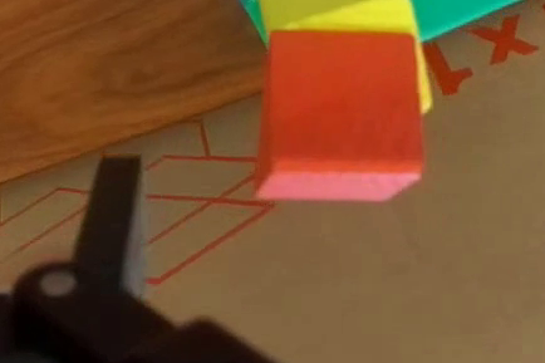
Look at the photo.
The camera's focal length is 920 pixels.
Tell me if the red block seen at [344, 137] would slide into a 2 centimetres opening without touching the sides. (yes/no)
Answer: no
Camera distance of the red block seen at [344, 137]?
Answer: roughly 17.4 centimetres
